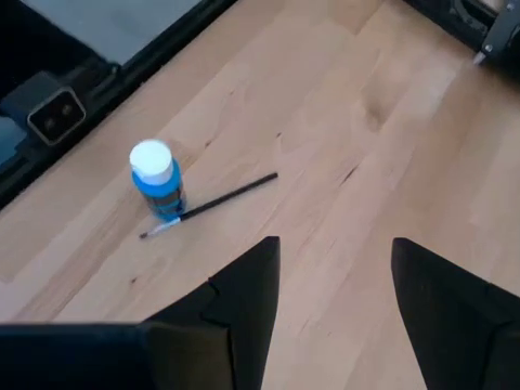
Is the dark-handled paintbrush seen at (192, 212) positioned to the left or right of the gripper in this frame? Pretty sure it's left.
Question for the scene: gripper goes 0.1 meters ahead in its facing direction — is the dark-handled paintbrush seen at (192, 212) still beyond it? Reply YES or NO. YES
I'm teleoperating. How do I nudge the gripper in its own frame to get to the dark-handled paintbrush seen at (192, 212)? Go 0.118 meters left, 0.078 meters down and 0.205 meters forward.
